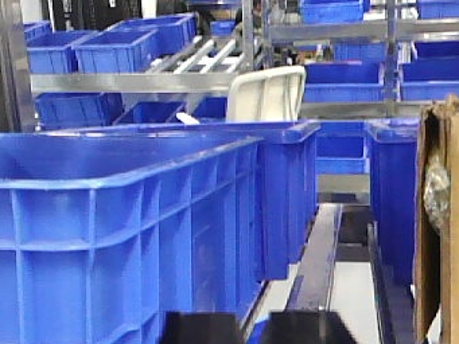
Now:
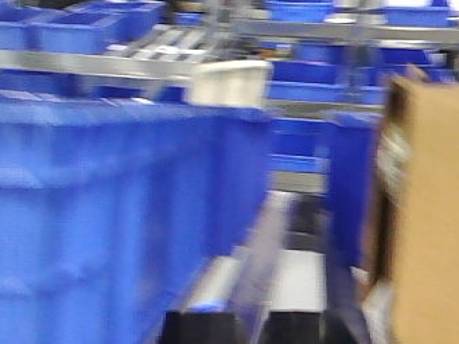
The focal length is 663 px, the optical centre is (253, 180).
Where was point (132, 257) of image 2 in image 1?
[184, 299]
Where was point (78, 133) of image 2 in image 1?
[125, 195]
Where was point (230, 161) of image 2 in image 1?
[273, 185]
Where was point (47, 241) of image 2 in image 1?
[103, 300]
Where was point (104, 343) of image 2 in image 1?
out of view
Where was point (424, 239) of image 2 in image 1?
out of view
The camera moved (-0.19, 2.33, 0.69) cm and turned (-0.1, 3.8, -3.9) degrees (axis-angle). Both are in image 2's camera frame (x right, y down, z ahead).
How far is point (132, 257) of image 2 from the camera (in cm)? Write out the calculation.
Match in image 1: (184, 299)
Lens distortion: small
Corrected for the turn = (184, 299) rotated by (0.1, -3.8, 3.9) degrees = (131, 292)
Parallax in y = 292 − 257 = 35 px
Pixels from centre = 292 − 180 = 112 px
Depth = (focal length × move down − pixels from centre × move ahead) ÷ parallax = (663 × 2.33 − 112 × 0.69) ÷ 35 = (1544.79 − 77.28) ÷ 35 = 1467.51 ÷ 35 = 41.9 cm
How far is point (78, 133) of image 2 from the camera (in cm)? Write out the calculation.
Match in image 1: (125, 195)
Lens distortion: small
Corrected for the turn = (125, 195) rotated by (0.1, -3.8, 3.9) degrees = (78, 184)
Parallax in y = 184 − 133 = 51 px
Pixels from centre = 184 − 180 = 4 px
Depth = (focal length × move down − pixels from centre × move ahead) ÷ parallax = (663 × 2.33 − 4 × 0.69) ÷ 51 = (1544.79 − 2.76) ÷ 51 = 1542.03 ÷ 51 = 30.2 cm
